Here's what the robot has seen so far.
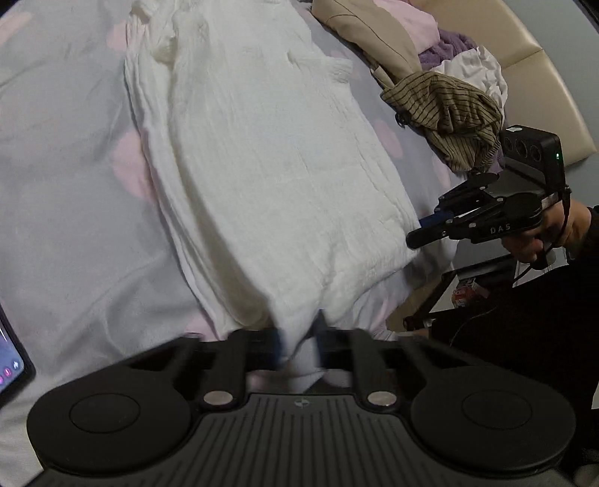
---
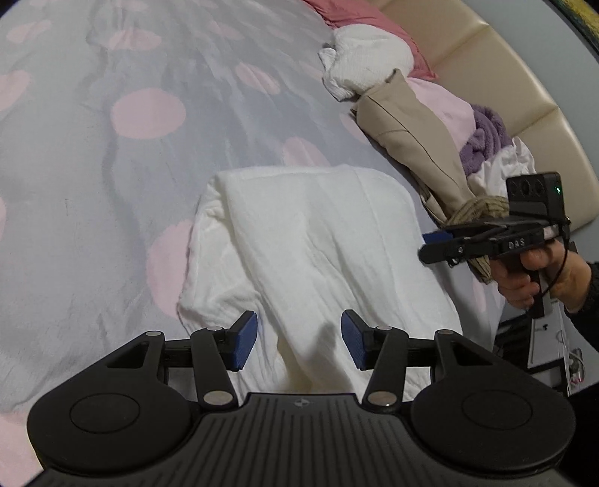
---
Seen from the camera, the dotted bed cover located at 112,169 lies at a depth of 0.168 m.
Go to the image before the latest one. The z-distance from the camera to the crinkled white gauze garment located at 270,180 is 0.183 m.
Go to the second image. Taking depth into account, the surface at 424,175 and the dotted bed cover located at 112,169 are 0.473 m apart.
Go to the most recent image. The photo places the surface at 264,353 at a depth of 0.171 m.
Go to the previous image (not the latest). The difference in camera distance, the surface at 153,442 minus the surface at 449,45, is -0.525 m.
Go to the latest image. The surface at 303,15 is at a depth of 0.674 m.
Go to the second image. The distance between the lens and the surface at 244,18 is 0.422 m.
